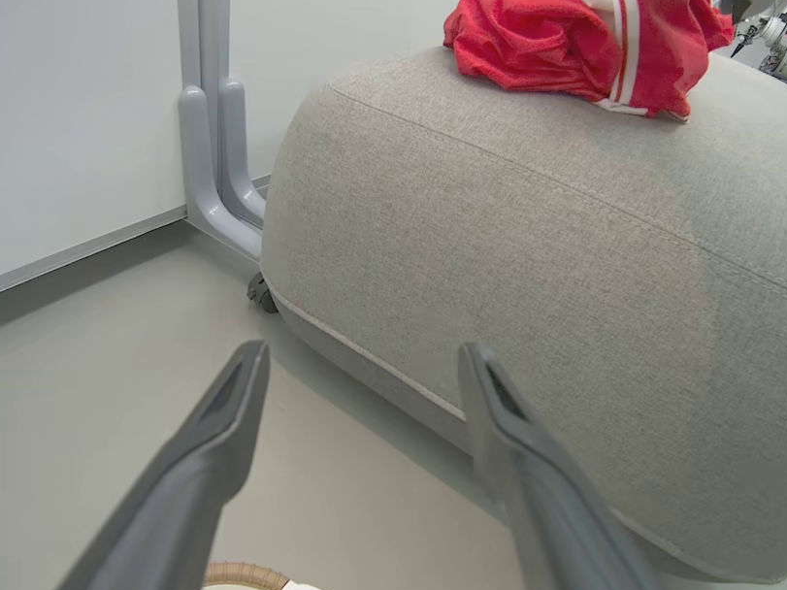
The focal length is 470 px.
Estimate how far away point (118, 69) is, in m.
0.514
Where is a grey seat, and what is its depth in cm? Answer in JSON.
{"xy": [679, 265], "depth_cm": 30.3}
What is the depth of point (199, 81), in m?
0.604
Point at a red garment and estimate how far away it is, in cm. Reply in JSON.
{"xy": [537, 44], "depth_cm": 34.9}
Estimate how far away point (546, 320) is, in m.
0.350
